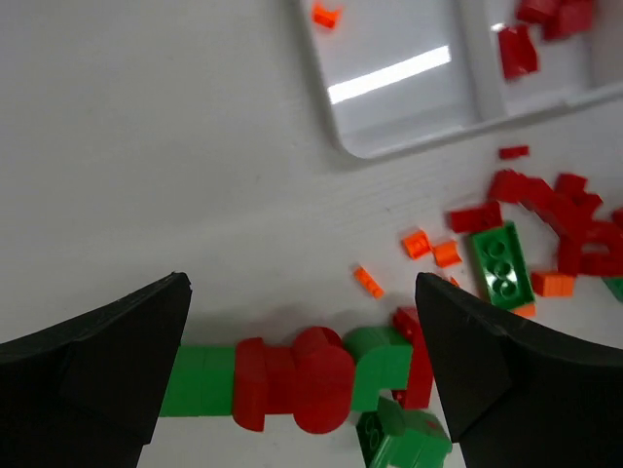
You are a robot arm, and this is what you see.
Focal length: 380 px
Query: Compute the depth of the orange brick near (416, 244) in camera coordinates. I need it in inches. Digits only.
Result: 10.5
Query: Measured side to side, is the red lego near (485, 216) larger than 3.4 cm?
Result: No.
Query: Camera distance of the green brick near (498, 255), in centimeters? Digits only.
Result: 27.0
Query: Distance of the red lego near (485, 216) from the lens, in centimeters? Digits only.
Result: 26.1
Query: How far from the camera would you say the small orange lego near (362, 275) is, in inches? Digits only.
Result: 10.6
